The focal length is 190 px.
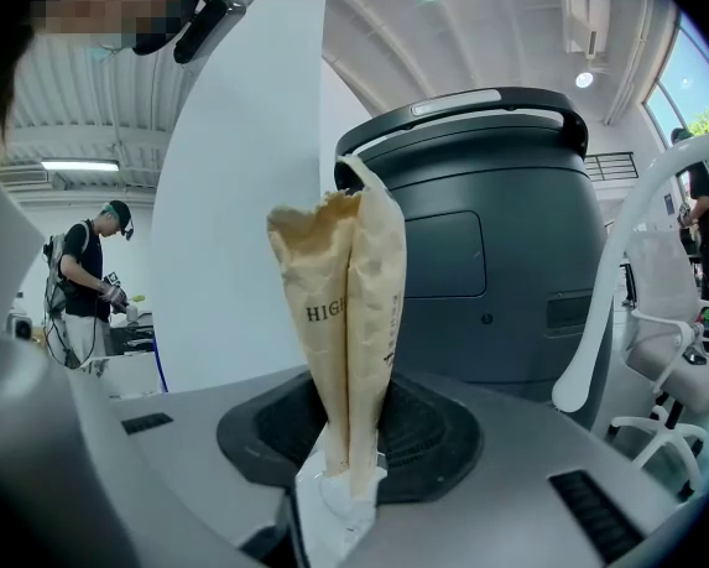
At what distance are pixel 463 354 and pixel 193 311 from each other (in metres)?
0.36

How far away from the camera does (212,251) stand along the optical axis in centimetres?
18.7

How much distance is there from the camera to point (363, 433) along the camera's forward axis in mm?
83

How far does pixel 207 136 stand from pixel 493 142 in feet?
1.36

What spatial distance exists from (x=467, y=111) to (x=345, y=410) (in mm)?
342

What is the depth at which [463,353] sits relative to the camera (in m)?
0.25

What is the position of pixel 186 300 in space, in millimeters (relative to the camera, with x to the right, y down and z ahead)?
(-186, 21, 165)

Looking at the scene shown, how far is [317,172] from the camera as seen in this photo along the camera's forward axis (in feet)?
1.01

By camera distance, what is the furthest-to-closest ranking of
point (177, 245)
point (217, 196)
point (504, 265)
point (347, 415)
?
point (504, 265), point (217, 196), point (177, 245), point (347, 415)

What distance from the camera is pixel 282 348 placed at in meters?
0.26

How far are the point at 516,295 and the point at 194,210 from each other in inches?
16.77

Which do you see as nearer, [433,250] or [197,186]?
[197,186]

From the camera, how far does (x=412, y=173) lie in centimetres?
27.3

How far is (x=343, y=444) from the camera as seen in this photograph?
0.297 ft

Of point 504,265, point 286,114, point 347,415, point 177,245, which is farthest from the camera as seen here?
point 286,114

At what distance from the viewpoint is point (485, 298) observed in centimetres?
23.3

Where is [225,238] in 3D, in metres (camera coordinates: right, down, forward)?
(-0.159, -0.055, 0.198)

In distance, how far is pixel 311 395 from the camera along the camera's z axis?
0.258 feet

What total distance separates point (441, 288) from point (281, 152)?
0.33 metres

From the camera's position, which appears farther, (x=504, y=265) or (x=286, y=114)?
(x=286, y=114)

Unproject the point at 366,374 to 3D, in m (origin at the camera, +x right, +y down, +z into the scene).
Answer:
(0.005, 0.035, 0.069)

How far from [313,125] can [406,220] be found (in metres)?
0.27

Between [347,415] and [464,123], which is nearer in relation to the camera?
[347,415]
